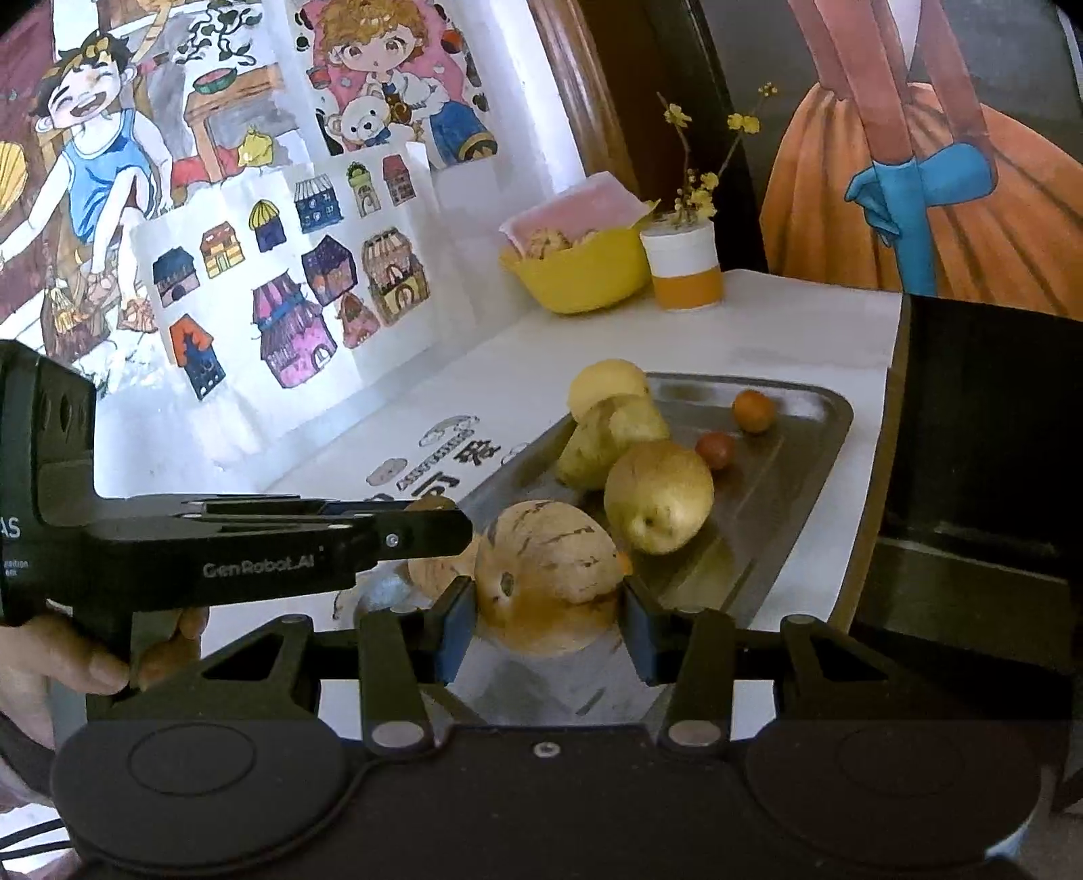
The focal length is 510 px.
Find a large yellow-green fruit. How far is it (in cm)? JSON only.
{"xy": [603, 380], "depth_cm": 33.7}
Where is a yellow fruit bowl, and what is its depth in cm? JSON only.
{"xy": [592, 276], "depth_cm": 55.1}
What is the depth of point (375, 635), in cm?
8.3
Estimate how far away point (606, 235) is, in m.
0.51
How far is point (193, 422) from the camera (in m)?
0.40
